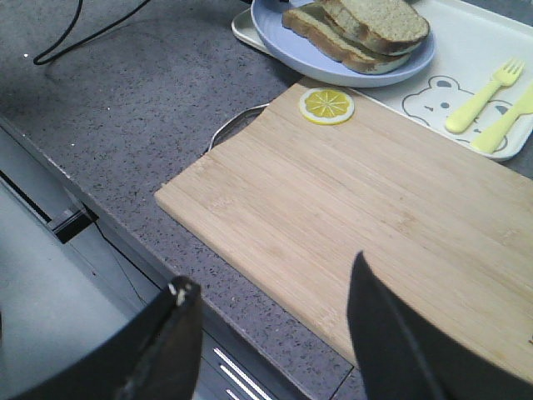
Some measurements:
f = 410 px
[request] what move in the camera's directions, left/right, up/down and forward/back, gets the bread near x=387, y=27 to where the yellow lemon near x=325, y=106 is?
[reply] 7.0 cm left, 8.8 cm down, 1.5 cm back
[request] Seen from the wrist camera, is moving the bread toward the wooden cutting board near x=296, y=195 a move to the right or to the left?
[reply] left
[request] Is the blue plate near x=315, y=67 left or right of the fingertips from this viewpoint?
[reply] right
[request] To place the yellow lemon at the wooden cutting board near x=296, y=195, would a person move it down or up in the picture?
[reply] down
